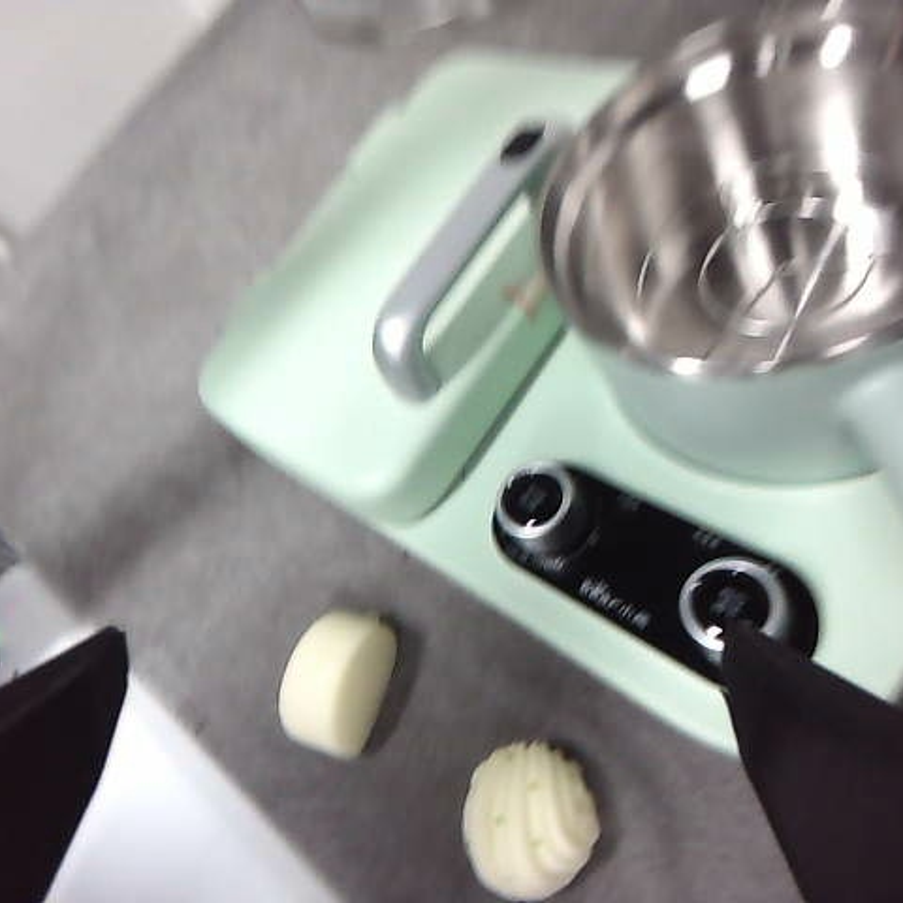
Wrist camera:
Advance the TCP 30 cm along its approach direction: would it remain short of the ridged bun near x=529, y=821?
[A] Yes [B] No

B

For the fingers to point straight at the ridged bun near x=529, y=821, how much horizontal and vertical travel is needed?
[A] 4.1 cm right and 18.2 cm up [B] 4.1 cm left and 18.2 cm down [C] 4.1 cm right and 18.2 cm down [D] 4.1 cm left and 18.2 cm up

C

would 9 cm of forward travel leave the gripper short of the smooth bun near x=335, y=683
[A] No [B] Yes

B

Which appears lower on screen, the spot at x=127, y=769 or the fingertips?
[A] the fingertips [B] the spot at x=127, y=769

B

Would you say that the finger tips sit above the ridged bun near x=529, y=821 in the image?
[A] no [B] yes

B

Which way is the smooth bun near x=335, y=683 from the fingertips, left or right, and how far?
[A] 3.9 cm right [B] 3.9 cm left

B

